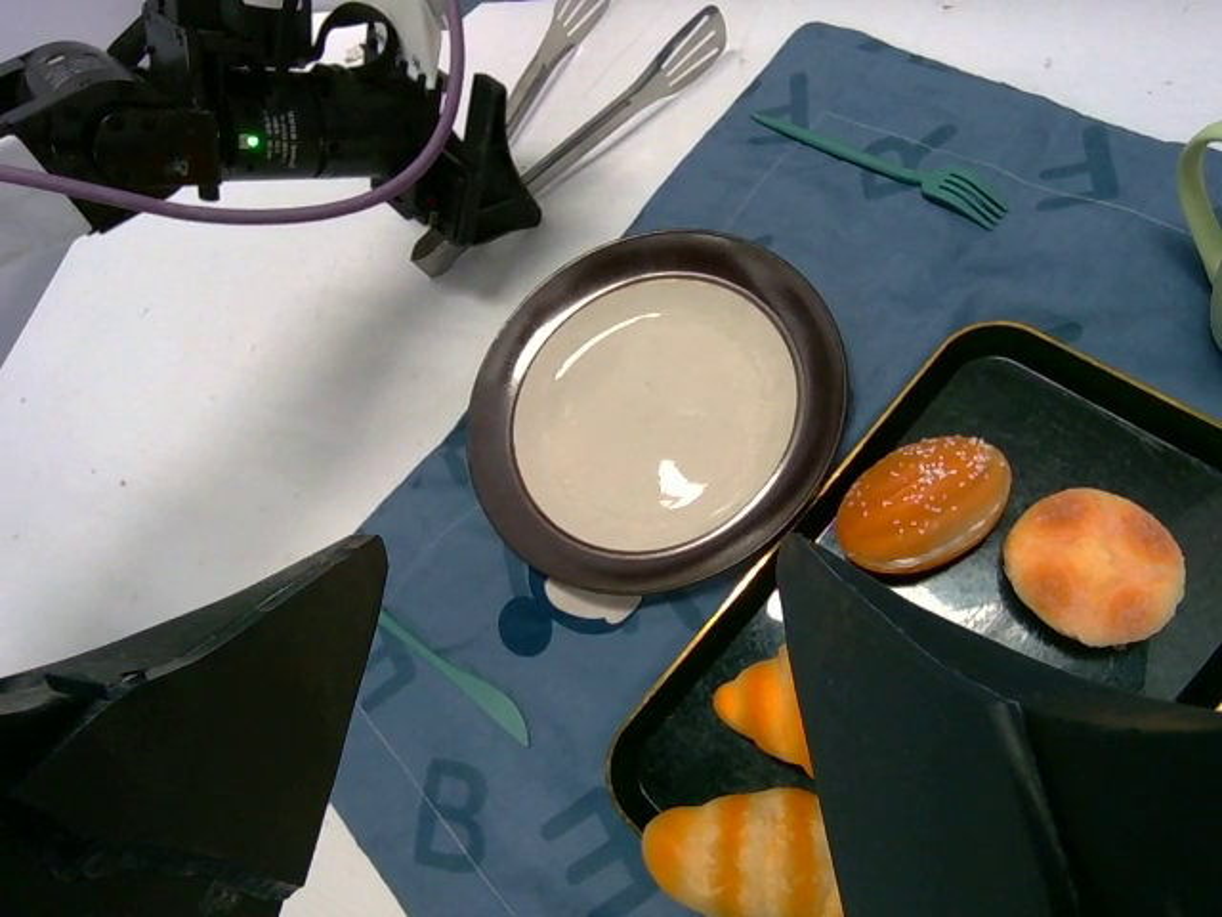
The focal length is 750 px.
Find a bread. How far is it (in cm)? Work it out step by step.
Pixel: (1093, 562)
Endpoints: (1049, 625), (1142, 509)
Size in the image = sqrt((1142 - 1049)**2 + (625 - 509)**2) = 149 px
True size ~ 6.3 cm
Depth = focal length * true size / size in the image = 750 * 6.3 / 149 = 31.7 cm
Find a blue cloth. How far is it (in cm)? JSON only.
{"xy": [478, 822], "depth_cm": 40.2}
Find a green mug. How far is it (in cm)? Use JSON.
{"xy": [1194, 199], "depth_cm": 34.3}
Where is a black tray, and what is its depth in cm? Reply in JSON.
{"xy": [1075, 425], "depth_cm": 36.7}
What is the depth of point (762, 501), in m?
0.39
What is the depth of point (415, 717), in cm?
43.7
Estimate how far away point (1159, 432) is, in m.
0.35
